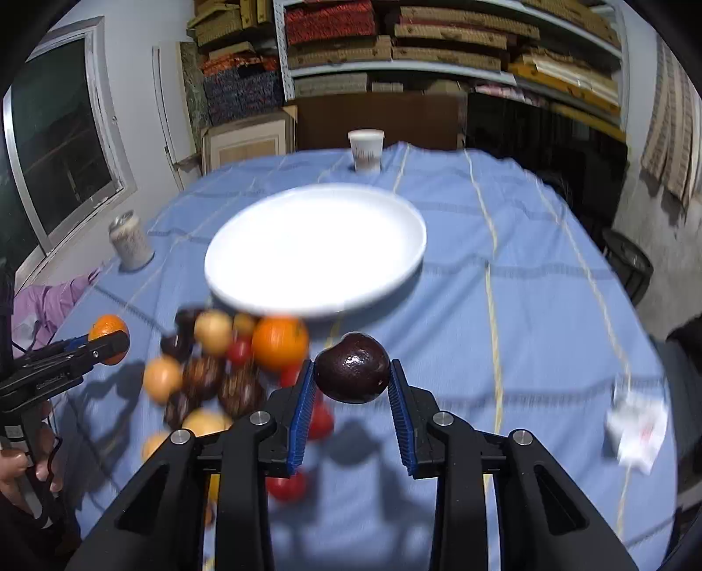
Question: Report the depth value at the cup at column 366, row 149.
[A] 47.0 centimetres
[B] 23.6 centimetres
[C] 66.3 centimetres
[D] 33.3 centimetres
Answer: [A] 47.0 centimetres

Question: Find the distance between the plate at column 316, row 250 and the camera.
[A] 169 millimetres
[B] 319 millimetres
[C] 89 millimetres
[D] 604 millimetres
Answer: [B] 319 millimetres

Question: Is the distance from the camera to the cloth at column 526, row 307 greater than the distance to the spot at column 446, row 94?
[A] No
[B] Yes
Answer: [A] No

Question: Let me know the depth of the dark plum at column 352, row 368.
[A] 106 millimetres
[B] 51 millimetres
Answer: [A] 106 millimetres

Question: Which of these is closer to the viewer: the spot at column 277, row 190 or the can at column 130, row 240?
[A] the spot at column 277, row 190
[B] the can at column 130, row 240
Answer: [B] the can at column 130, row 240

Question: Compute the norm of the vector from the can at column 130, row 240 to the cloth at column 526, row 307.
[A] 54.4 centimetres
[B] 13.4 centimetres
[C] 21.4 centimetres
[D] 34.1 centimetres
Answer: [A] 54.4 centimetres

